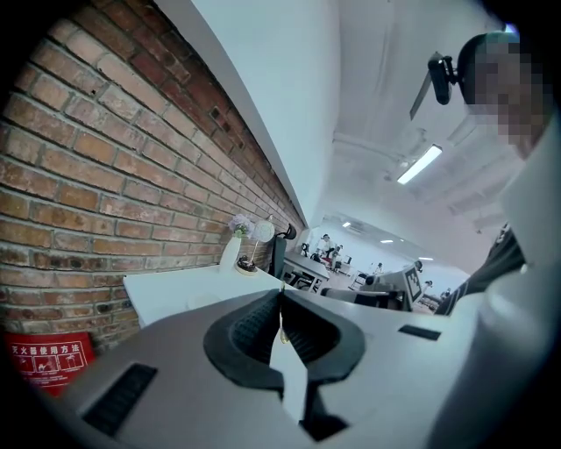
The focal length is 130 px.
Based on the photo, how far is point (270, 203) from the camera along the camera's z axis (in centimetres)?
109.4

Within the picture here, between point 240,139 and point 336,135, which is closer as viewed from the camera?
point 240,139

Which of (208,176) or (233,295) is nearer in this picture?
(208,176)

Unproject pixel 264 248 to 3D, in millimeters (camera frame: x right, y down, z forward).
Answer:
(-166, 254, 1371)

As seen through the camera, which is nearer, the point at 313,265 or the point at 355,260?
the point at 313,265

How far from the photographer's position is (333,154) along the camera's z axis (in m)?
2.74

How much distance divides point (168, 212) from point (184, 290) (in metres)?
0.29

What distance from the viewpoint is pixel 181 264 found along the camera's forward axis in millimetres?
487

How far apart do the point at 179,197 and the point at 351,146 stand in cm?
245.9

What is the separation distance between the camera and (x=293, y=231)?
1463 millimetres

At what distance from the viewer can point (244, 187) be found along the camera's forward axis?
0.72 meters

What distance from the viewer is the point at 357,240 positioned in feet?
14.75

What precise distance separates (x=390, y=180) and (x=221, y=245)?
3265mm

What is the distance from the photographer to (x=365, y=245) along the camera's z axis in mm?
4412

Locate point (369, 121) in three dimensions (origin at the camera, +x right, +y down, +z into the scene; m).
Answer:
(1.439, -1.664, 1.566)

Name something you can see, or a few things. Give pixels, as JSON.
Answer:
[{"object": "spoon", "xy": [282, 332]}]

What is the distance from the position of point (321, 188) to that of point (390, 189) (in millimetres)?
2100

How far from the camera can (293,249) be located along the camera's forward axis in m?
3.12
